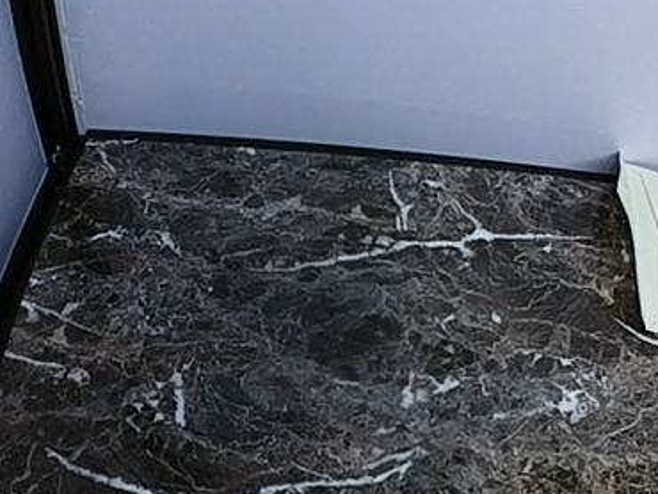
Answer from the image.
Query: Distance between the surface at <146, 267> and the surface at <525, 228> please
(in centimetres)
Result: 31.2
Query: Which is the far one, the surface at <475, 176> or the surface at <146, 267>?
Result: surface at <475, 176>
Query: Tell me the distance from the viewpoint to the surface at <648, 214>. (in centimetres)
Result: 52.9
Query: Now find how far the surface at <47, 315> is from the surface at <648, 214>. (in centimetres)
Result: 52.8
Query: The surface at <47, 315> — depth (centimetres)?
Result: 40.6
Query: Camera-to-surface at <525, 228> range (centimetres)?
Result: 50.5
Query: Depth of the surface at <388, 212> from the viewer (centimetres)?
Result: 50.2
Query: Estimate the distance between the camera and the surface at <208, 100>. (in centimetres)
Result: 54.2
